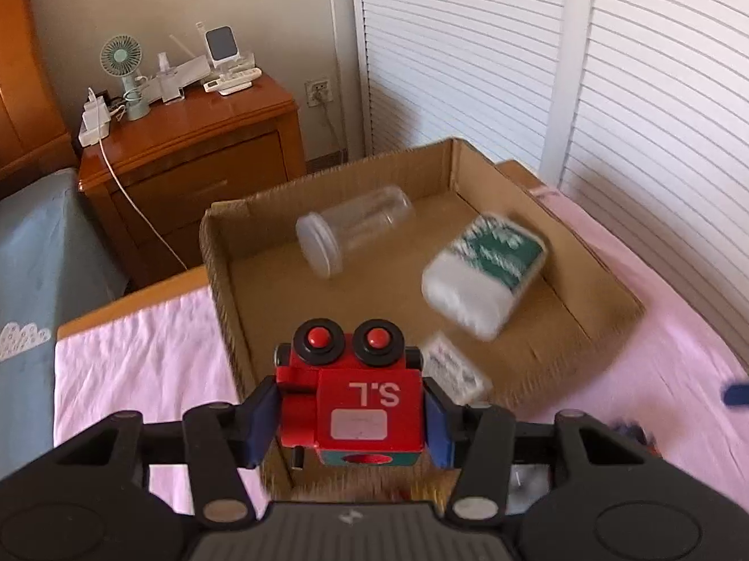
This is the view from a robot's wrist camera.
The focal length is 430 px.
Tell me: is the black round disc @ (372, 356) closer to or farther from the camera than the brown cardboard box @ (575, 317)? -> closer
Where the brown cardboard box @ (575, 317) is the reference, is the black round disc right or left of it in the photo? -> left
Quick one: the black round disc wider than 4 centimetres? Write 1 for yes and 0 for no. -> 0
